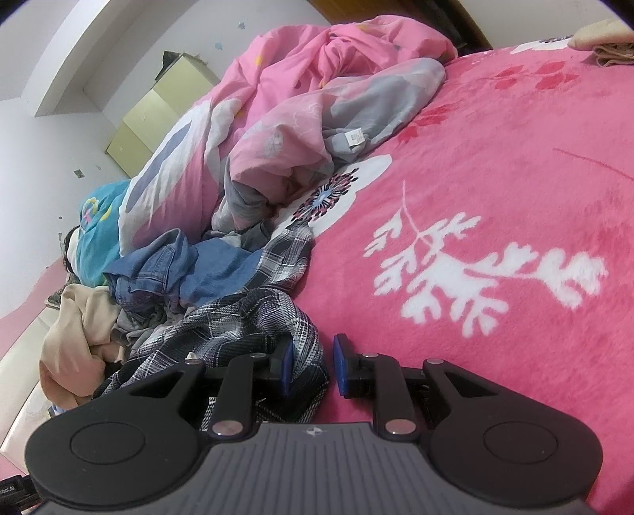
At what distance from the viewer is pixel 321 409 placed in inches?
4.40

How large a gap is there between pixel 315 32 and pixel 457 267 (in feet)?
3.531

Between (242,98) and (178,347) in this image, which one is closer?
(178,347)

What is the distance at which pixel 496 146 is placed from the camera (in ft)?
0.634

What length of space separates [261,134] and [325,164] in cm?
11.6

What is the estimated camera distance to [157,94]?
1.688m

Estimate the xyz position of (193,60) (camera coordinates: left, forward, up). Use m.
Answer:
(0.932, 1.690, 1.607)

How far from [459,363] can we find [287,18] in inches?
103.91

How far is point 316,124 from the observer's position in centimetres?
42.9

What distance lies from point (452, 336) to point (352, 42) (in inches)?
34.18

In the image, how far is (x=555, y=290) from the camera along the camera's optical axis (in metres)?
0.083

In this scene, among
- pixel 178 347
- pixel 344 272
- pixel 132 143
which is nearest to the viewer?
pixel 178 347

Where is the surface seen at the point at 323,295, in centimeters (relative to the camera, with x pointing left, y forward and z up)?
(-0.5, 21.1, -1.7)

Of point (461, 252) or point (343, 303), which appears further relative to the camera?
point (343, 303)

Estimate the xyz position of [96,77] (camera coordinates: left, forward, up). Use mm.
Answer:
(2126, 1786, 1878)

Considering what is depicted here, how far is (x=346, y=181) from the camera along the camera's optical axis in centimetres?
40.5

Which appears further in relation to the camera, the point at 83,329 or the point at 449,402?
the point at 83,329

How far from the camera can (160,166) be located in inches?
22.58

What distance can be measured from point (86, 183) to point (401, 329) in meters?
2.323

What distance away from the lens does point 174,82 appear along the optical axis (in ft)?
5.430

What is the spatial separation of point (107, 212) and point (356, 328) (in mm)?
805

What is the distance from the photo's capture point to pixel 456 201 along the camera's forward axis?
0.180 m

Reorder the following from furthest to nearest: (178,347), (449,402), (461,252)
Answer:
(178,347)
(461,252)
(449,402)
